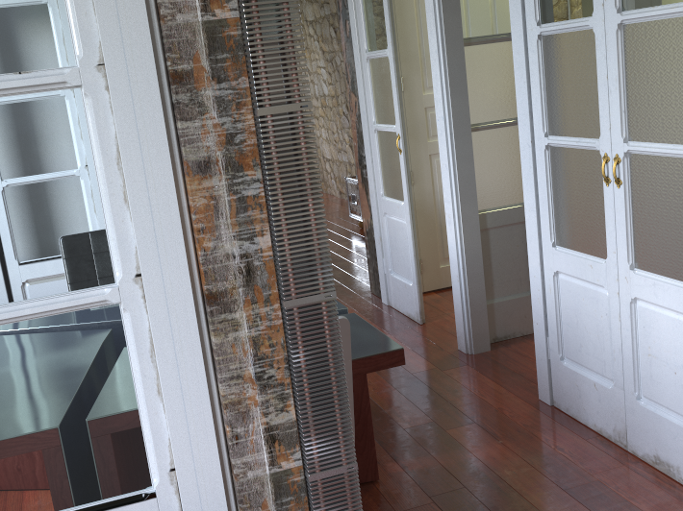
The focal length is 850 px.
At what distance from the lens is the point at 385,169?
5.21 metres

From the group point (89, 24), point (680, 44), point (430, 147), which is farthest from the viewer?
point (430, 147)

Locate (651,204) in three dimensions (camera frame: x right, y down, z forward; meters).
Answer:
(1.04, -0.17, 2.87)

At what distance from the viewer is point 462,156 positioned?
4261 mm

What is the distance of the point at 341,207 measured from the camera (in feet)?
31.5

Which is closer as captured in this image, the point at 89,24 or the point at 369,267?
the point at 89,24

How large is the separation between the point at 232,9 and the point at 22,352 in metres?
0.79

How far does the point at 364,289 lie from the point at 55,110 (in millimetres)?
4487

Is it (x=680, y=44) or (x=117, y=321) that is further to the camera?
(x=680, y=44)

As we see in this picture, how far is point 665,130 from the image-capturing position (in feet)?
8.97

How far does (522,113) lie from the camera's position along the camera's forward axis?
11.5ft

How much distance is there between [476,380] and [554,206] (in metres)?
1.07

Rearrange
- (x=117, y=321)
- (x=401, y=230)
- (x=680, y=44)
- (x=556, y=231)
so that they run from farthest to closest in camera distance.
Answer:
(x=401, y=230), (x=556, y=231), (x=680, y=44), (x=117, y=321)

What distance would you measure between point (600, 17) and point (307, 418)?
1861 millimetres

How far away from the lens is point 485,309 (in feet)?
14.6

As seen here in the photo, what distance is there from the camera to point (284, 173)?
5.68 ft

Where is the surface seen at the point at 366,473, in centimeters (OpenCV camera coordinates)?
(9, 83, 323)

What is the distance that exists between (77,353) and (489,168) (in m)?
3.09

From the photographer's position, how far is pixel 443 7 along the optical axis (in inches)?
161

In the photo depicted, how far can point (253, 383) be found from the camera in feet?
5.90

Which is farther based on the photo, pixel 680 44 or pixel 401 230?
pixel 401 230

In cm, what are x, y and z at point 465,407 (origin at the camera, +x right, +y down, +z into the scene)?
(55, 68, 382)

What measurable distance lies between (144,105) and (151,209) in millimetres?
205
